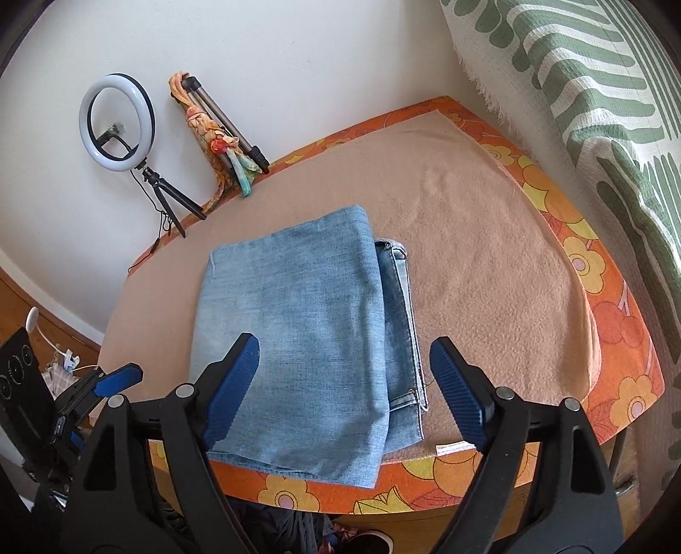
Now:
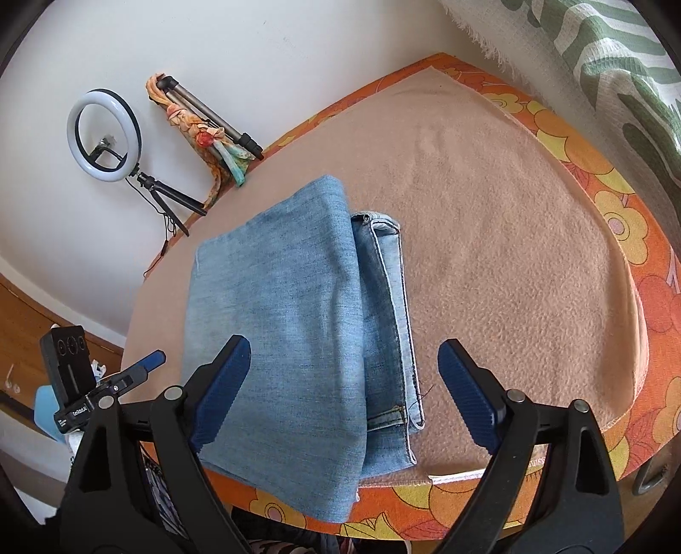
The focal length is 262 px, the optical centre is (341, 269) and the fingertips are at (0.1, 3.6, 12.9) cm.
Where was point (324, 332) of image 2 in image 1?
[354, 332]
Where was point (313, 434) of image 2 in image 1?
[341, 416]
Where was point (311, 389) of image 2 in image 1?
[340, 378]
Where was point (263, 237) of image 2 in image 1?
[291, 249]
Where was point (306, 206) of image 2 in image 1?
[337, 229]
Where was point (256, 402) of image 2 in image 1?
[285, 392]
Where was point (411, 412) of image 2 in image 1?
[419, 396]
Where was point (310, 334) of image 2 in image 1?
[340, 334]
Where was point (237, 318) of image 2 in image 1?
[263, 319]
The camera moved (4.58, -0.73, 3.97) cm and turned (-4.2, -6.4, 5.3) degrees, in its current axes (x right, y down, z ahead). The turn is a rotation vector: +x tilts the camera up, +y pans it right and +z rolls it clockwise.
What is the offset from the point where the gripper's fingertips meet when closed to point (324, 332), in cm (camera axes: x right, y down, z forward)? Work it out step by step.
Same point in image 1: (354, 332)
Lens distortion: small
With the camera's turn undone = (354, 332) rotated by (4.2, 6.4, -5.3) degrees = (388, 310)
Disparity in x = 388 - 324 = 64 px
Pixels from centre = 388 - 341 = 47 px
Depth = (focal length · move right - pixels from centre · move ahead) / disparity = (262 · 4.58 - 47 · 3.97) / 64 = (1199.96 - 186.59) / 64 = 1013.37 / 64 = 15.8 cm
Right of the camera = (x - centre x) · depth / focal length = (324 - 341) · 15.8 / 262 = -1.0 cm
Down from the camera = (y - centre y) · depth / focal length = (332 - 269) · 15.8 / 262 = 3.8 cm
Offset = (right, down, depth) - fingertips = (-1.0, 3.8, 15.8) - (0.1, 3.6, 12.9) = (-1.1, 0.2, 2.9) cm
Would closing now pinch that exact spot? no
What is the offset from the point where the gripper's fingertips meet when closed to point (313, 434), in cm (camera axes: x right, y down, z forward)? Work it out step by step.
Same point in image 1: (341, 416)
Lens distortion: too large to triangulate
Depth by eye ≈ 13.3 cm
Right of the camera ≈ -1.7 cm
Down from the camera ≈ 9.8 cm
Offset = (right, down, depth) - fingertips = (-1.7, 9.8, 13.3) - (0.1, 3.6, 12.9) = (-1.8, 6.2, 0.4) cm
Would closing now pinch that exact spot? no
